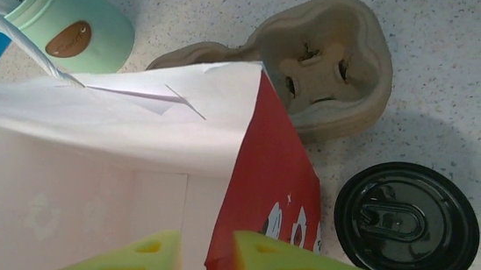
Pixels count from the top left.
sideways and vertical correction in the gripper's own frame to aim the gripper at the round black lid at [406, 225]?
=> Right: 153 mm, then down: 113 mm
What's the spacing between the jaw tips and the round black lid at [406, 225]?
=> About 228 mm
